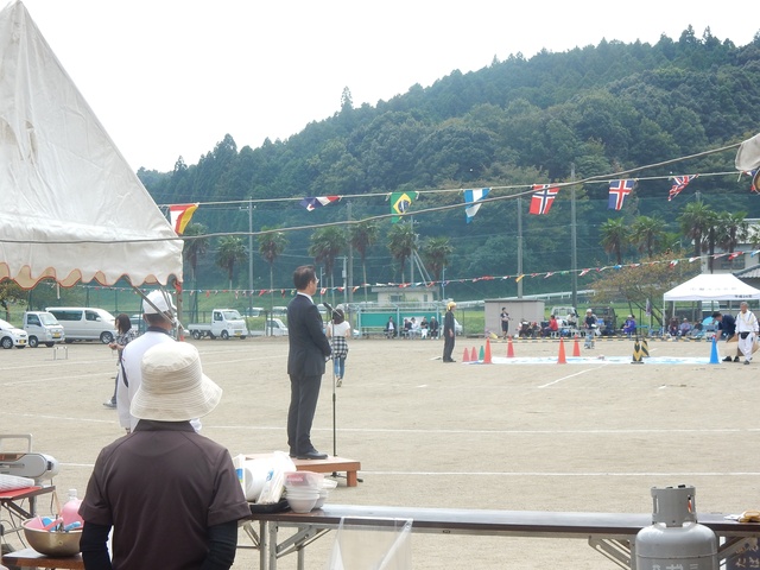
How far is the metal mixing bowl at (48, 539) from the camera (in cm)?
505.1
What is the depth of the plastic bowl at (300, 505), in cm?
527.0
